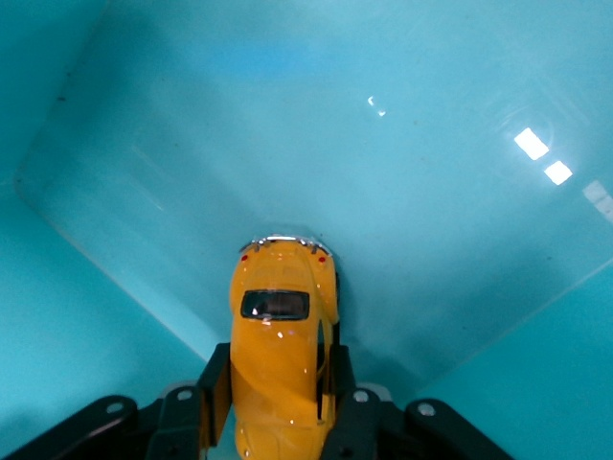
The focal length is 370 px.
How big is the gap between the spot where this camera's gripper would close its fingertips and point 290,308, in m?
0.04

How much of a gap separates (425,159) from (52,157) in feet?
0.57

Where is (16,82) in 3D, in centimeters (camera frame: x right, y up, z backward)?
(-11.7, 6.0, -14.7)

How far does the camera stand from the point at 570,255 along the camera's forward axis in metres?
0.15

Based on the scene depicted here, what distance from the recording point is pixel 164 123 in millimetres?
162

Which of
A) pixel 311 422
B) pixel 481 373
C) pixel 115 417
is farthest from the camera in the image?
pixel 481 373

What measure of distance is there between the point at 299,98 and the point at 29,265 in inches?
5.61

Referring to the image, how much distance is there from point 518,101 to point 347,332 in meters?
0.12

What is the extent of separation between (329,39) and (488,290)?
0.12 metres

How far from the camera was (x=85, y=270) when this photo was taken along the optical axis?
184mm

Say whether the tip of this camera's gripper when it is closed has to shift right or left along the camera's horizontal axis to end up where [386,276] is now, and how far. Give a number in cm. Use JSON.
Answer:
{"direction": "right", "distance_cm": 4.5}

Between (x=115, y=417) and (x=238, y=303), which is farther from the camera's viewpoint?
(x=238, y=303)

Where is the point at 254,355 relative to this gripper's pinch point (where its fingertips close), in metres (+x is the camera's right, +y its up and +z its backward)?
(-0.009, 0.014, 0.027)

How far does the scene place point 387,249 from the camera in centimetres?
16.1

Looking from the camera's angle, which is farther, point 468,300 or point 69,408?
point 468,300

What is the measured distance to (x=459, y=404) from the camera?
0.15 m

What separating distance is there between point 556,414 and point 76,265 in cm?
21.0

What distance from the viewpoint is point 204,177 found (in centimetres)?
16.6

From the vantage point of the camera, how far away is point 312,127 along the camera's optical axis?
151 millimetres

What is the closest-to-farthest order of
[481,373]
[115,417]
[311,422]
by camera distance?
[115,417], [311,422], [481,373]

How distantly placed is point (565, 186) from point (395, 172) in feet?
0.21

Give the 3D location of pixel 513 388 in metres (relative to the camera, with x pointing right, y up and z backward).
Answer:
(0.077, -0.059, -0.138)

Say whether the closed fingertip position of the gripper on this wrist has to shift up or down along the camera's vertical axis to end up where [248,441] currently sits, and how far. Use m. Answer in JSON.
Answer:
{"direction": "down", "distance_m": 0.019}

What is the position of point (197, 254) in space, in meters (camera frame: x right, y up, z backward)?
(-0.053, -0.011, -0.178)

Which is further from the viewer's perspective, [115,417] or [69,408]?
[69,408]

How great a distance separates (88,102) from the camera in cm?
16.6

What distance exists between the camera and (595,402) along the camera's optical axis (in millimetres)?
112
